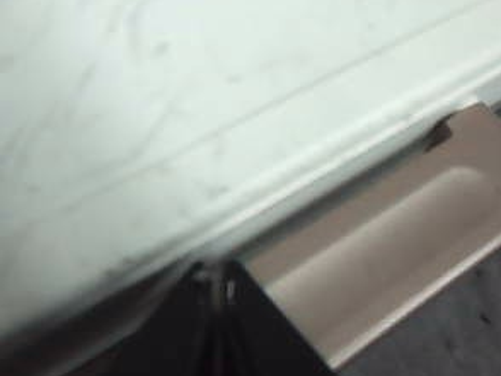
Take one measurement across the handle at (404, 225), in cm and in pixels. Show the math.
True size ≈ 2.2 cm
Edge pixels: (372, 182), (448, 282)
Size in the image = sqrt((448 - 372)^2 + (282 - 182)^2) = 126 px
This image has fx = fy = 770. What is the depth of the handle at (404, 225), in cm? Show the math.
Distance = focal length * true size / size in the image = 770 * 2.2 / 126 = 13.4 cm
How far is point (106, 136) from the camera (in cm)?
12.4
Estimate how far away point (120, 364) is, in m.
0.087
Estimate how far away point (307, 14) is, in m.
0.148
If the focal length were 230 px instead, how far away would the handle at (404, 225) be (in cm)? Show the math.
Distance = focal length * true size / size in the image = 230 * 2.2 / 126 = 4.0 cm
